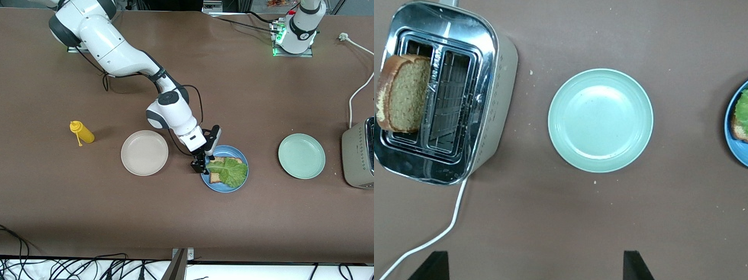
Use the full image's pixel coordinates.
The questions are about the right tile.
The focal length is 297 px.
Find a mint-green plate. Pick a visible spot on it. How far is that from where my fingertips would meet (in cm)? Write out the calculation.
Where the fingertips would meet: pixel (537, 257), depth ≈ 16.4 cm
Mint-green plate: pixel (601, 120), depth ≈ 57.8 cm
Forward = object depth - fingertip depth = 57.8 - 16.4 = 41.4 cm
Right of the fingertips ≈ 9.8 cm
Down from the fingertips ≈ -10.9 cm
Straight-line distance = √(forward² + right² + down²) = √(41.4² + 9.8² + (-10.9)²) = 43.9 cm
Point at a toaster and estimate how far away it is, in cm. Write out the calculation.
Position in the image: (484, 88)
Edge pixels: (425, 181), (460, 8)
Size in pixels = √((460 - 425)² + (181 - 8)²) = 177 px
True size ≈ 24.5 cm
Distance = focal length × true size / size in pixels = 297 × 24.5 / 177 = 41.1 cm
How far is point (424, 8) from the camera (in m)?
0.383
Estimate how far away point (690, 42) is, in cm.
55.0
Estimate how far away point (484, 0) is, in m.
0.551
